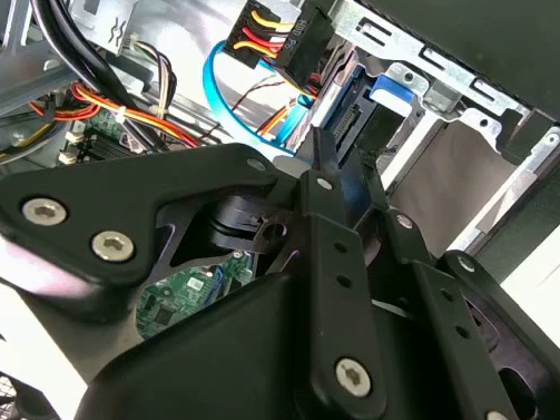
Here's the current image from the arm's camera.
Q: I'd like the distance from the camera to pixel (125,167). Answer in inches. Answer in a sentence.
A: Pixel (125,167) sits 3.5in from the camera.
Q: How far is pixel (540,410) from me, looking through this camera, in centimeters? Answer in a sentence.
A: In this image, the depth of pixel (540,410) is roughly 8.9cm.
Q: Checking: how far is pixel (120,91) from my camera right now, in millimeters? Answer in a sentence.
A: Pixel (120,91) sits 248mm from the camera.
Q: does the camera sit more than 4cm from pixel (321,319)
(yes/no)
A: yes
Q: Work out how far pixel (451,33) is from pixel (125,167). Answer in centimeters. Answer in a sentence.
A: The straight-line distance between pixel (451,33) and pixel (125,167) is 11.3cm.
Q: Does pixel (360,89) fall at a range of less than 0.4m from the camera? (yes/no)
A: yes
